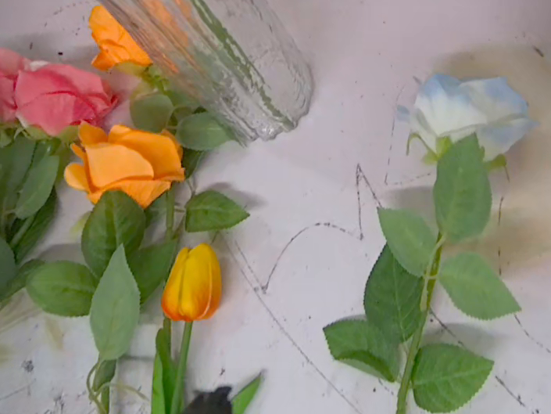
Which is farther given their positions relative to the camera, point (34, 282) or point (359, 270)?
point (34, 282)

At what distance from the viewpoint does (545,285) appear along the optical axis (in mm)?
306

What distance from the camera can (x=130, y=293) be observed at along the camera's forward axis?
0.367 m

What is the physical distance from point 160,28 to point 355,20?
0.182 m

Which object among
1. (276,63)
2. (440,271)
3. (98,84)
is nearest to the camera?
(440,271)

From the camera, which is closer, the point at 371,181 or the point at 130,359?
the point at 371,181

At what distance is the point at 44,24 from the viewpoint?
1.745ft

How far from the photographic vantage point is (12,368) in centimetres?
43.4

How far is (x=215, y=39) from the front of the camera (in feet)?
0.987

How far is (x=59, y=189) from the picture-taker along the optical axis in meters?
0.467

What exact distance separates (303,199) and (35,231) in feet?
0.664

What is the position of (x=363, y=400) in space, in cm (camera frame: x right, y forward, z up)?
(5.6, 33.5, -10.6)

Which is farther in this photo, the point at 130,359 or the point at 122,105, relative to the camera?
the point at 122,105

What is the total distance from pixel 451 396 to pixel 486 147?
13.2 cm

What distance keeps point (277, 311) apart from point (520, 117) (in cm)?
19.7

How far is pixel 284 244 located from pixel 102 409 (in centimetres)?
14.0

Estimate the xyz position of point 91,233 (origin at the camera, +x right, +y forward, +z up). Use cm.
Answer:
(-11.1, 38.2, -1.2)

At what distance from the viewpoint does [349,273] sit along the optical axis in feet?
1.174

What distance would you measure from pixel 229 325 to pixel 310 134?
0.438 ft

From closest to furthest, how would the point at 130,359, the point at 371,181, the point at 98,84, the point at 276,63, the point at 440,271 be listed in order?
the point at 440,271 < the point at 276,63 < the point at 371,181 < the point at 130,359 < the point at 98,84

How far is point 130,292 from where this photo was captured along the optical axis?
1.204 feet

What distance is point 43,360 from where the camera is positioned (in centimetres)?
42.7

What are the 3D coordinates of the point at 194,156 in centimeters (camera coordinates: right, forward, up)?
(-5.6, 41.5, 3.7)
